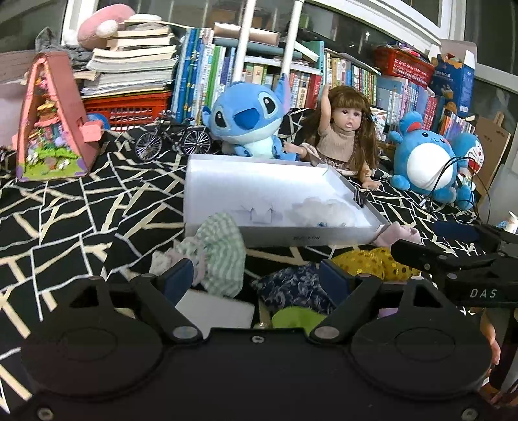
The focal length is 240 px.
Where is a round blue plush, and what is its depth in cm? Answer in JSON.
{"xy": [427, 162], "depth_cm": 51.4}
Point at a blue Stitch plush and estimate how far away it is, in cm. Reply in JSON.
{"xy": [249, 120], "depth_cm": 42.6}
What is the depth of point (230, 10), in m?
0.624
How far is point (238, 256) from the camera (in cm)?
20.4
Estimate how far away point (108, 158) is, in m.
0.447
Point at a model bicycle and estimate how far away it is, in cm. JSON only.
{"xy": [175, 138], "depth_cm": 49.6}
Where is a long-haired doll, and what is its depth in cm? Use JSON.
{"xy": [343, 136], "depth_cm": 53.0}
